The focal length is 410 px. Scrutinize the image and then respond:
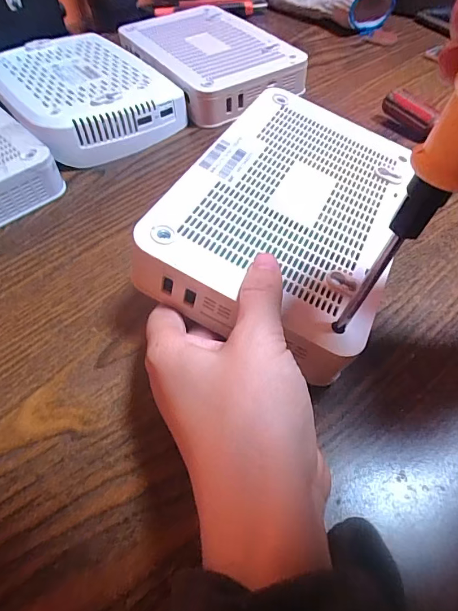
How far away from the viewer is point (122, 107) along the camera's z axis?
1.030 feet

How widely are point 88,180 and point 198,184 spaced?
137 millimetres

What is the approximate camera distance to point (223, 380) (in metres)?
0.14

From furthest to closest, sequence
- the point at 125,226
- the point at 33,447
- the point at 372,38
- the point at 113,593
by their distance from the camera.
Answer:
the point at 372,38
the point at 125,226
the point at 33,447
the point at 113,593

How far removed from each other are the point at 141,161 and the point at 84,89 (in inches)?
2.99

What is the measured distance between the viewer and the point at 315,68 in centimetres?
41.6

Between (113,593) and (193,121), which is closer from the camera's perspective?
(113,593)

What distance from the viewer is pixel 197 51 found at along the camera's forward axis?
1.234 feet

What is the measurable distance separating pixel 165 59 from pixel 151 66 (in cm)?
1.9

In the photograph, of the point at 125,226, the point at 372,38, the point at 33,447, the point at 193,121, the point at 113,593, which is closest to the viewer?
the point at 113,593

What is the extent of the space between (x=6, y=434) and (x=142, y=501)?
75 mm

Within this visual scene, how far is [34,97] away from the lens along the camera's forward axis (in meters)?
0.32

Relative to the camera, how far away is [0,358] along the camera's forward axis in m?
0.22

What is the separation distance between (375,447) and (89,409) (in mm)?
139

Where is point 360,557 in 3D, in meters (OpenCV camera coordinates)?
(0.053, 0.101, 0.168)

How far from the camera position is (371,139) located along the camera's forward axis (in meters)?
0.27

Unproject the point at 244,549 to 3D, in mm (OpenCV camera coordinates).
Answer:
(4, 64, 110)

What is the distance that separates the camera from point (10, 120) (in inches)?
12.16

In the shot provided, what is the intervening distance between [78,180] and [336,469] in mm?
268

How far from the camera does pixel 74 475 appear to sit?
0.19 metres

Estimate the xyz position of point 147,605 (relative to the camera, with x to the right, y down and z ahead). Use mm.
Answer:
(-31, 114, 160)

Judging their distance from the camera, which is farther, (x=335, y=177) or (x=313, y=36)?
(x=313, y=36)

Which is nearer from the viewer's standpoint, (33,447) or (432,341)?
(33,447)
